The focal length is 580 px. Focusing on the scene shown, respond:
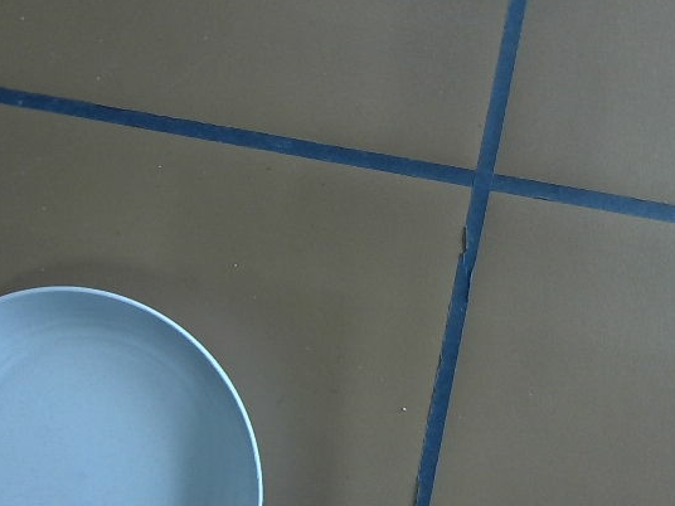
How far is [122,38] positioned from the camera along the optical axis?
1.198 feet

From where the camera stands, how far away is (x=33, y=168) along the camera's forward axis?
1.212ft

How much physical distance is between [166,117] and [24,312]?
0.468 feet

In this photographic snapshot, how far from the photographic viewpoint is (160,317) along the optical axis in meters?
0.338

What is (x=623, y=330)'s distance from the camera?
33.5 cm

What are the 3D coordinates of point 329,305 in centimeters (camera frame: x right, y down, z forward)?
(-0.5, 3.2, 35.1)

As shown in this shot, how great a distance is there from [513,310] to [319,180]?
139mm

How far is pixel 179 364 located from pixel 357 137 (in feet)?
0.564

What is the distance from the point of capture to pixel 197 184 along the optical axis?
36.0 cm

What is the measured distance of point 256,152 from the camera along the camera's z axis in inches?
14.03

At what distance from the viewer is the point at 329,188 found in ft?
1.154

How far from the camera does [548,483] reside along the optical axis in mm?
337

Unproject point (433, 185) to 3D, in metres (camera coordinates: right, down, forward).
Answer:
(0.058, -0.040, 0.346)

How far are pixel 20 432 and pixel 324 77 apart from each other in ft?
0.937

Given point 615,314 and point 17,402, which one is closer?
point 615,314

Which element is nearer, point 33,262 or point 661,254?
point 661,254

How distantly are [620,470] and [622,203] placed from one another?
6.14 inches

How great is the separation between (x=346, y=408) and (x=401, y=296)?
75 millimetres

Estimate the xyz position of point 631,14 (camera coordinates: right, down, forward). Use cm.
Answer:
(17.3, -14.1, 33.6)

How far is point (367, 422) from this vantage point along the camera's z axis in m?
0.348
